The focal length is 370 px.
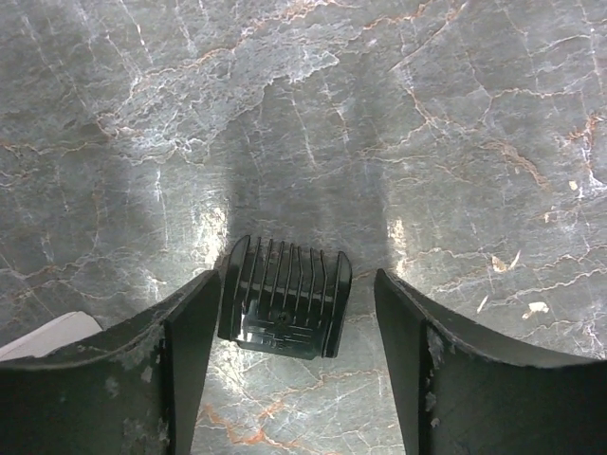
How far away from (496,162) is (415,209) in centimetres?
3.6

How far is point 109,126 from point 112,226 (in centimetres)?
4.0

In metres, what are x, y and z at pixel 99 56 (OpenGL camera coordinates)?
(-0.078, 0.066, -0.142)

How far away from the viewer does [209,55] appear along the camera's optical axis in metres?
0.141

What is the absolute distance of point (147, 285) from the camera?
6.12 inches

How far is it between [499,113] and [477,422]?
0.388ft

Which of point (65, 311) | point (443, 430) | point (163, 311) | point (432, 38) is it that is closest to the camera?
point (443, 430)

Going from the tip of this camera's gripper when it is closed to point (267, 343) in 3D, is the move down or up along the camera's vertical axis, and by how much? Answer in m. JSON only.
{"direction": "down", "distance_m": 0.024}

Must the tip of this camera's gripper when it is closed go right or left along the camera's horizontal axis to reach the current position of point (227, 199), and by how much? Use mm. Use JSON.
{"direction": "left", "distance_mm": 28}

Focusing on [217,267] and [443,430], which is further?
[217,267]

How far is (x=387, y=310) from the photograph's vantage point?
5.07 inches

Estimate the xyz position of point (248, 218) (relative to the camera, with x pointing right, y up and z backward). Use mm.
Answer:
(-21, 4, -150)

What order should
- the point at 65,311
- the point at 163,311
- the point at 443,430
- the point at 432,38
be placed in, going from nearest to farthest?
the point at 443,430 < the point at 163,311 < the point at 432,38 < the point at 65,311

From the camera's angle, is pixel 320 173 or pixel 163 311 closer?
pixel 163 311

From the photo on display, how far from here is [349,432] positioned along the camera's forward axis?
0.164 m

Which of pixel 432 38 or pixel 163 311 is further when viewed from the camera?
pixel 432 38

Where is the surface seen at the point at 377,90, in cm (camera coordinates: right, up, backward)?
(2.9, 5.3, -14.1)

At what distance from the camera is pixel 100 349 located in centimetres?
7.6

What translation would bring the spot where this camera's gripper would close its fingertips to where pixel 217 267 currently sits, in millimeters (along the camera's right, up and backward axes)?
(-33, 4, -5)

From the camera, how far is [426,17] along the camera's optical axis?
13.7cm

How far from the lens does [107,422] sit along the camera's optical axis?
0.064m

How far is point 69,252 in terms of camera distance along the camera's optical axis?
0.154 meters

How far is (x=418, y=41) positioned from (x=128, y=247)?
141 mm

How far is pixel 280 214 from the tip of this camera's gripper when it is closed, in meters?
0.027

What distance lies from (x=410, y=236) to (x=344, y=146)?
1.76 inches

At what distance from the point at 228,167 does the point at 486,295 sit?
0.386ft

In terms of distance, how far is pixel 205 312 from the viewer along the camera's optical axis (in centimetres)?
12.8
